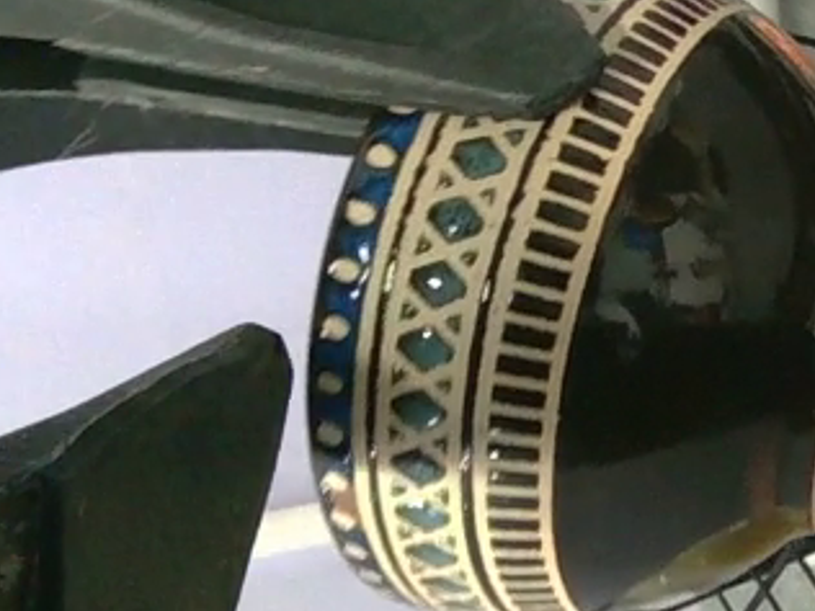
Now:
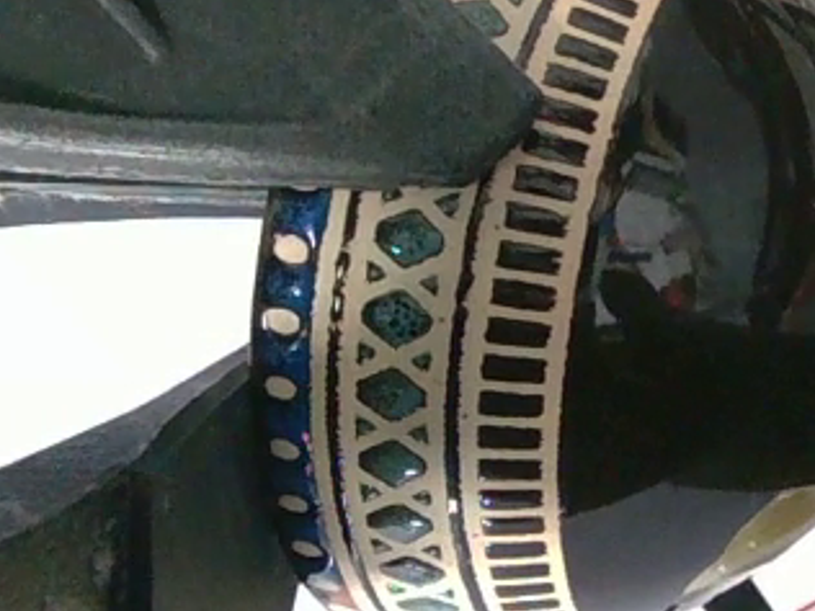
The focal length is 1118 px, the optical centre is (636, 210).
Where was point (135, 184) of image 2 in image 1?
[265, 98]
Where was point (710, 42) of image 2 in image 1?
[739, 70]
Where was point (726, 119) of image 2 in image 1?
[744, 127]
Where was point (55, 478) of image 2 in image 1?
on the gripper
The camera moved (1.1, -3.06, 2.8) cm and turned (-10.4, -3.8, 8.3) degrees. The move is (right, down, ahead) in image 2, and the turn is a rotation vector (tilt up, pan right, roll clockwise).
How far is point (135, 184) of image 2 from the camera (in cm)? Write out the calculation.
Same point in image 1: (265, 98)
Lens distortion: small
Without the rotation = (265, 98) rotated by (10.4, 3.8, -8.3) degrees = (308, -57)
Shift in y = -57 - 184 = -241 px
Pixels from centre = -57 - 210 = -267 px
Depth = (focal length × move down - pixels from centre × move ahead) / shift = (1118 × (-3.06) - (-267) × 2.8) / (-241) = (-3421.08 - (-747.6)) / (-241) = -2673.48 / (-241) = 11.1 cm
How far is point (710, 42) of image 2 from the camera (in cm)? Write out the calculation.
Same point in image 1: (739, 70)
Lens distortion: small
Without the rotation = (739, 70) rotated by (10.4, 3.8, -8.3) degrees = (783, -165)
Shift in y = -165 - 42 = -207 px
Pixels from centre = -165 - 210 = -375 px
Depth = (focal length × move down - pixels from centre × move ahead) / shift = (1118 × (-3.06) - (-375) × 2.8) / (-207) = (-3421.08 - (-1050)) / (-207) = -2371.08 / (-207) = 11.5 cm
